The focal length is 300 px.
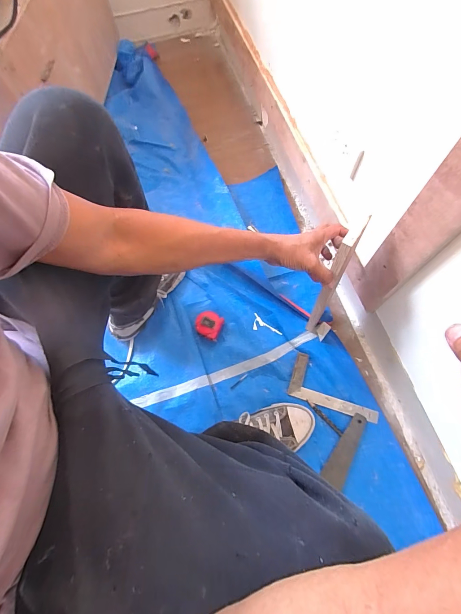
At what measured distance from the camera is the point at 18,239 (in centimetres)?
28.9

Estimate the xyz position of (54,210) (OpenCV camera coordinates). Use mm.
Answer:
(-172, -95, 299)

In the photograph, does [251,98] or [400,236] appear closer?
[400,236]

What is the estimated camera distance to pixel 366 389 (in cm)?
69.5

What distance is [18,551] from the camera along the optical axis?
0.901ft

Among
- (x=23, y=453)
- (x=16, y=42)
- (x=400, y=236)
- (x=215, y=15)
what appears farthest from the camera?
(x=215, y=15)

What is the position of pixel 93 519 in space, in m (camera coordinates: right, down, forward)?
(-0.123, 0.191, 0.285)

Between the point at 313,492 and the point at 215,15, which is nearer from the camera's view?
the point at 313,492

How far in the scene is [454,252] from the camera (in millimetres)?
406

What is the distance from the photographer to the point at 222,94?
3.661 ft

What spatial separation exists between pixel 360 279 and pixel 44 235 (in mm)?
576

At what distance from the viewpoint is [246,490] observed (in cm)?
26.5

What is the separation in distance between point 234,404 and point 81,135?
57.8cm

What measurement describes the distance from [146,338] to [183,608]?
57.8 centimetres

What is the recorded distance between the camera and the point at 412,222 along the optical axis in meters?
0.44

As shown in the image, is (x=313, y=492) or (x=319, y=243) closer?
(x=313, y=492)

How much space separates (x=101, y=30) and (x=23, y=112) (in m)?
0.85

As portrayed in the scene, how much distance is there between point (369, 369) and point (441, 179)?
463mm

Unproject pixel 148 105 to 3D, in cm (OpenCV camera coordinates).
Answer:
(-28.7, -71.1, 104.4)

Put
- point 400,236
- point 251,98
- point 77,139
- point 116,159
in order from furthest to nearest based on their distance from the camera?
point 251,98 > point 400,236 > point 116,159 > point 77,139

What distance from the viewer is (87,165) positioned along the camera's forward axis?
1.284 ft

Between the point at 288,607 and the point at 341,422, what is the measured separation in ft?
1.83

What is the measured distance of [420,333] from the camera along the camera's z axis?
0.58m
